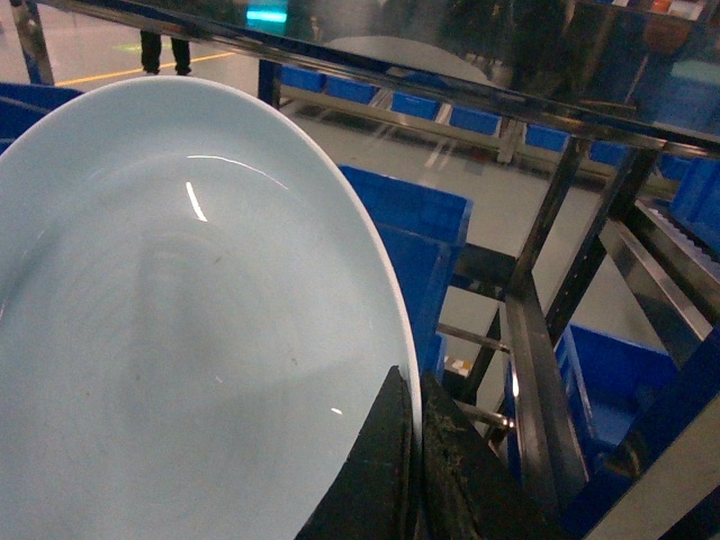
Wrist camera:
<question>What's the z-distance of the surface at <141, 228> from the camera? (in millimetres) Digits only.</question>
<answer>140</answer>
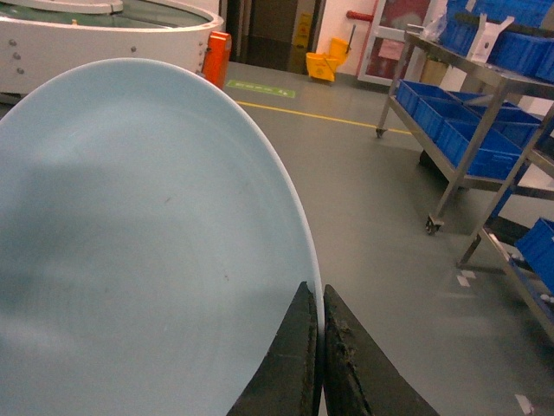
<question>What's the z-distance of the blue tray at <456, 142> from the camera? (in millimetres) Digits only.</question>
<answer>1957</answer>
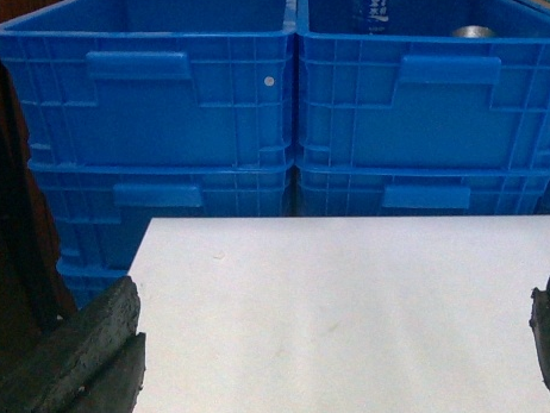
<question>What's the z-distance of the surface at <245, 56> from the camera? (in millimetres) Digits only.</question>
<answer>490</answer>
